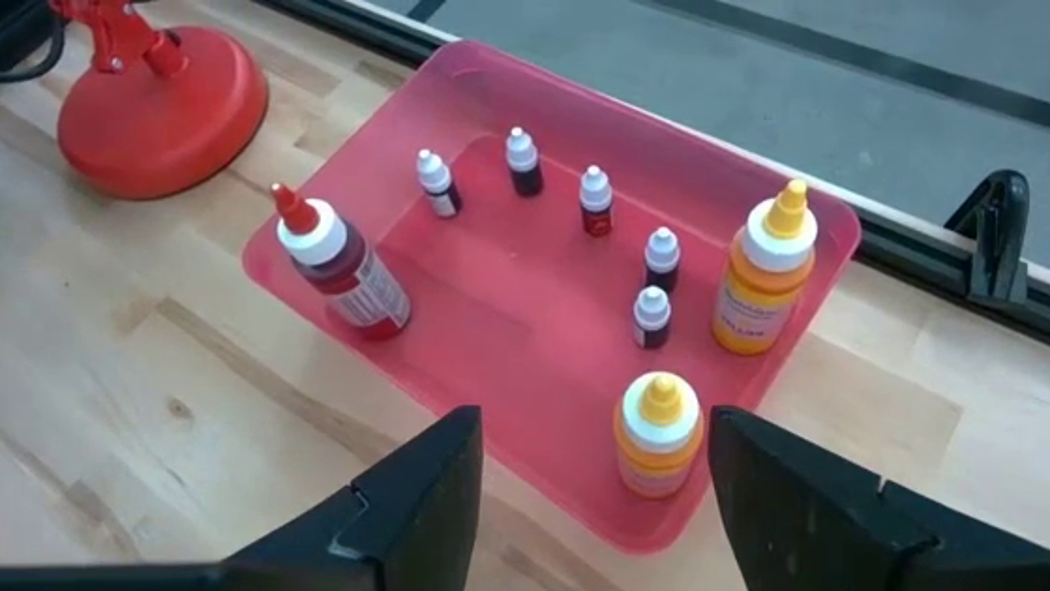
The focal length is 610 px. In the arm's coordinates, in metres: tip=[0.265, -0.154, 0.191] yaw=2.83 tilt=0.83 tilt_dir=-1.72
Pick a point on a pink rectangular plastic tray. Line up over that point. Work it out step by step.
Pink rectangular plastic tray: pixel (512, 346)
Going straight down, the gripper lands at: (649, 561)
Gap right in the picture ≈ -0.067 m
Gap up in the picture ≈ 0.114 m
Picture right, in the arm's axes = (cos(yaw), sin(yaw)) = (cos(2.83), sin(2.83)) = (-0.952, 0.307)
Picture up, in the arm's axes = (-sin(yaw), cos(yaw)) = (-0.307, -0.952)
Move = gap right × picture right + gap up × picture up = -0.067 × (-0.952, 0.307) + 0.114 × (-0.307, -0.952) = (0.029, -0.129) m
New position = tip + move = (0.265, -0.154) + (0.029, -0.129) = (0.294, -0.283) m
Length of the move = √(0.029² + (-0.129)²) = 0.132 m
Lined up before the move (within 0.02 m)? 0.132 ≥ 0.02, so no
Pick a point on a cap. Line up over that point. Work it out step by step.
Cap: pixel (662, 252)
Going straight down, the gripper lands at: (649, 561)
Gap right in the picture ≈ 0.018 m
Gap up in the picture ≈ 0.142 m
Picture right, in the arm's axes = (cos(yaw), sin(yaw)) = (cos(2.83), sin(2.83)) = (-0.952, 0.307)
Picture up, in the arm's axes = (-sin(yaw), cos(yaw)) = (-0.307, -0.952)
Move = gap right × picture right + gap up × picture up = 0.018 × (-0.952, 0.307) + 0.142 × (-0.307, -0.952) = (-0.061, -0.130) m
New position = tip + move = (0.265, -0.154) + (-0.061, -0.130) = (0.204, -0.284) m
Length of the move = √((-0.061)² + (-0.130)²) = 0.144 m
Lined up before the move (within 0.02 m)? 0.144 ≥ 0.02, so no
